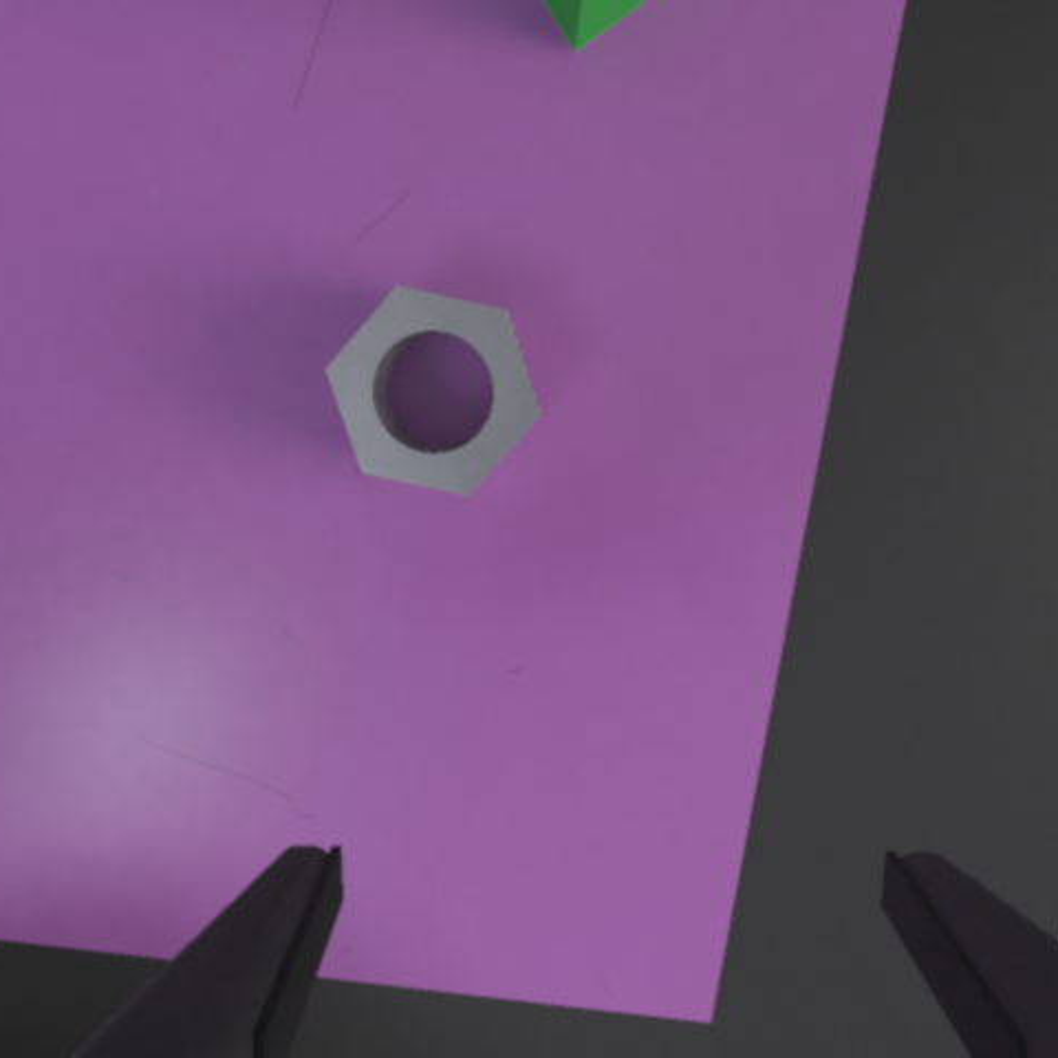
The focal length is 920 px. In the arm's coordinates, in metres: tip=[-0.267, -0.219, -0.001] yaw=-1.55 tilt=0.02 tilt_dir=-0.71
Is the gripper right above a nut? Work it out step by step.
Nut: at (373, 402)
Where the gripper would land: (587, 710)
Error right in the picture ≈ -0.039 m
Error up in the picture ≈ 0.063 m
Picture right, in the arm's axes = (cos(yaw), sin(yaw)) = (cos(-1.55), sin(-1.55)) = (0.021, -1.000)
Picture up, in the arm's axes = (-sin(yaw), cos(yaw)) = (1.000, 0.021)
Move = error right × picture right + error up × picture up = -0.039 × (0.021, -1.000) + 0.063 × (1.000, 0.021) = (0.062, 0.040) m
New position = tip + move = (-0.267, -0.219) + (0.062, 0.040) = (-0.205, -0.179) m
Length of the move = √(0.062² + 0.040²) = 0.074 m
Lined up (within 0.02 m)? 0.074 ≥ 0.02, so no
